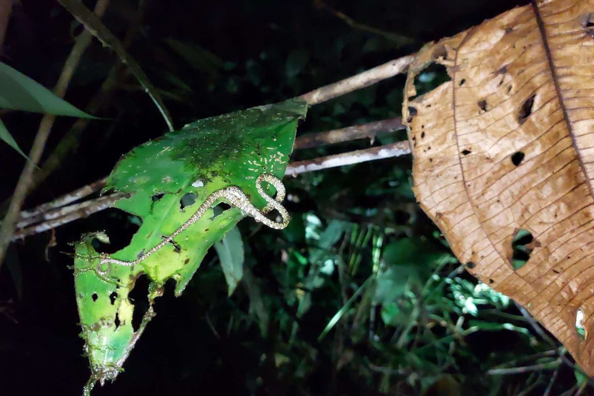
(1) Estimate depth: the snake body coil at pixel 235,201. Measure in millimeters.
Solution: 366mm
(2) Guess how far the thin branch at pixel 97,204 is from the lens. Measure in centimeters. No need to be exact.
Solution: 46cm
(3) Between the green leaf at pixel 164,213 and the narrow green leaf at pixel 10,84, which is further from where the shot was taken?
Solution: The narrow green leaf
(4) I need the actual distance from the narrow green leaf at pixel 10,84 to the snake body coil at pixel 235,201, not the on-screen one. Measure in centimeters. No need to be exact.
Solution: 28cm
